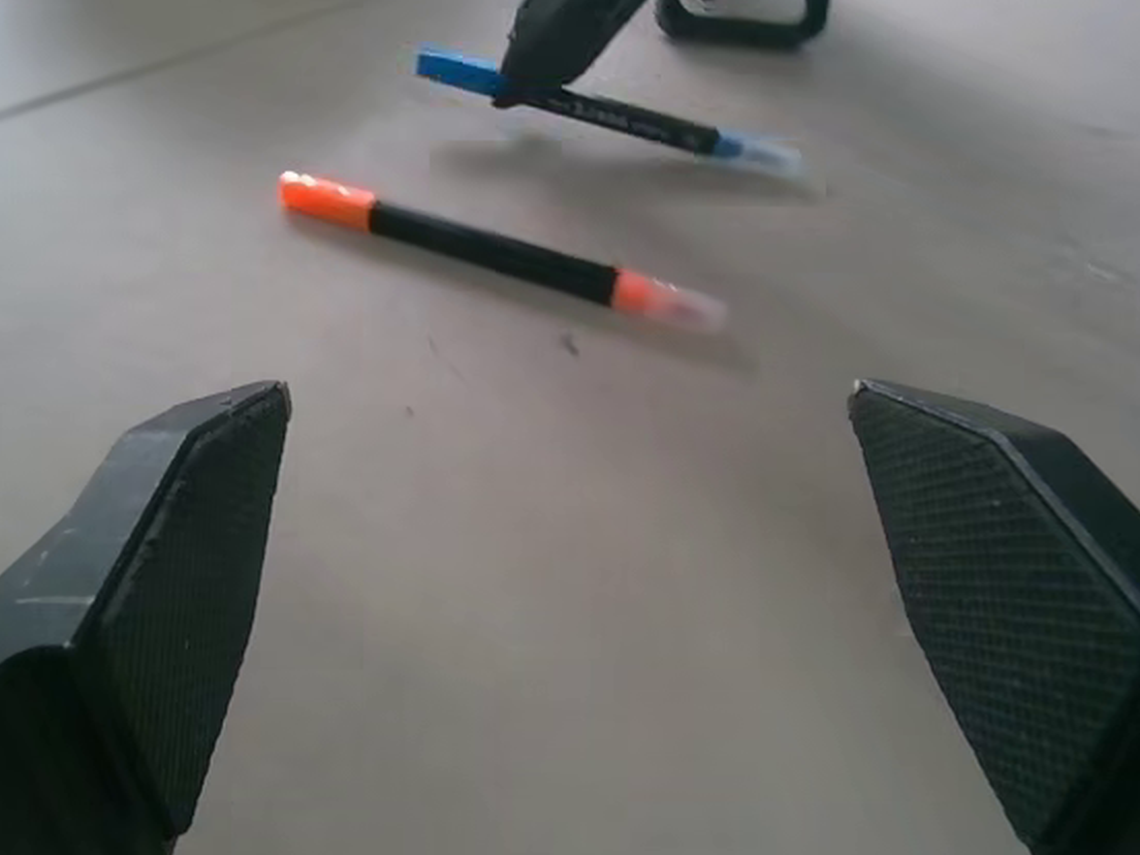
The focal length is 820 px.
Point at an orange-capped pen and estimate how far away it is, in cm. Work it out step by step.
Position in the image: (356, 207)
Edge pixels: (280, 186), (725, 320)
Size in pixels = sqrt((725 - 280)**2 + (320 - 186)**2) = 465 px
Real size ~ 14.0 cm
Depth = focal length * real size / size in pixels = 820 * 14.0 / 465 = 24.7 cm
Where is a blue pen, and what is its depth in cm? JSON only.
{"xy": [469, 73], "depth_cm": 28.9}
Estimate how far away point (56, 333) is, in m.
0.208
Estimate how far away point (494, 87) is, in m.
0.290
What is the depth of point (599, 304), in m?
0.238
